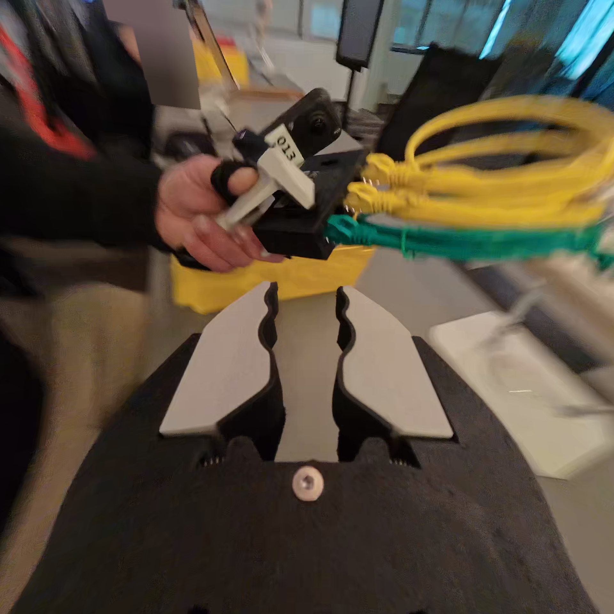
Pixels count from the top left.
Question: If you stretched a string from the yellow bin at [307, 276] straight to the switch at [295, 236], how long would it be? I need it in centimetres. No need to be exact. Tell me briefly.
Answer: My estimate is 24 cm.

Question: What's the distance from my viewpoint to the switch at [295, 236]? I need it in centimetres. No need to be exact. Tell me briefly.
Answer: Estimated at 16 cm.

Question: ok so the spot at [224, 142] and the spot at [530, 368], which one is further away from the camera in this shot
Tell me briefly.
Answer: The spot at [224, 142] is the more distant one.

Question: Quick sanity check: the spot at [308, 342] more than 71 cm out from the camera?
Answer: No

Question: Is the yellow bin at [307, 276] at a shallower depth than the spot at [48, 66]?
Answer: Yes

